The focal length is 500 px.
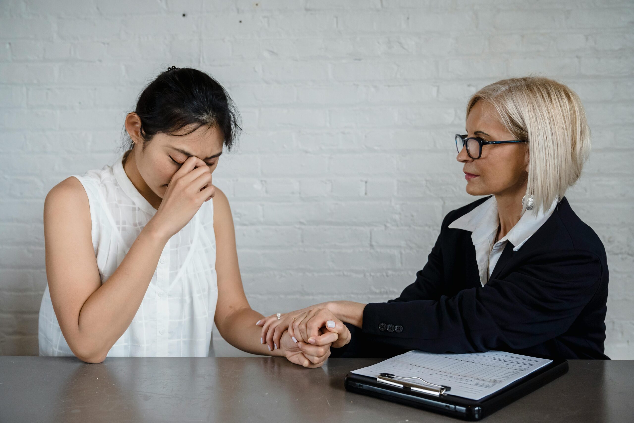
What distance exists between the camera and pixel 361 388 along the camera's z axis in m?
0.87

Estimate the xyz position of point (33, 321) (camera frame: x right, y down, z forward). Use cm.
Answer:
(-118, 46, 210)

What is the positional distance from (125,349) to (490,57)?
170cm

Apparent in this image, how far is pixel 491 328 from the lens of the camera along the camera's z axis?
107 centimetres

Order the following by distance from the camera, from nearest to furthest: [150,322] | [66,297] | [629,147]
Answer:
1. [66,297]
2. [150,322]
3. [629,147]

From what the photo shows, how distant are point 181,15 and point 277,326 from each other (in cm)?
143

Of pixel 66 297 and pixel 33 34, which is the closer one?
pixel 66 297

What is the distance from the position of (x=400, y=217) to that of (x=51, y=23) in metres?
1.64

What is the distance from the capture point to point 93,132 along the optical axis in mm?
2072

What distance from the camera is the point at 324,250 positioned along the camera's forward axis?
6.89 ft

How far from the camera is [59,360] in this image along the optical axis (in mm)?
1086

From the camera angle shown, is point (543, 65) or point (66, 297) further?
point (543, 65)

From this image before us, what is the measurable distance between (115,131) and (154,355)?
42.9 inches

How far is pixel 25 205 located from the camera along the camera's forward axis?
207cm

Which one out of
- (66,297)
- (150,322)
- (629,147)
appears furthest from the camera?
(629,147)

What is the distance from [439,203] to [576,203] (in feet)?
1.79

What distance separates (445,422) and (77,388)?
2.13 feet

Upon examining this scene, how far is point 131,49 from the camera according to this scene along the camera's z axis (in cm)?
206

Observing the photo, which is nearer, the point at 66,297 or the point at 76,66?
the point at 66,297

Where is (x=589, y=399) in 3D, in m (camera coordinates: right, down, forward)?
(0.46, 0.32, 0.86)

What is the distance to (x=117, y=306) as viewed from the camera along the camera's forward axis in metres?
1.11

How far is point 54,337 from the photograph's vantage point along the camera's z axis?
1.34 metres

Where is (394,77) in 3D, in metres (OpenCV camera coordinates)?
(0.31, -0.54, 2.04)
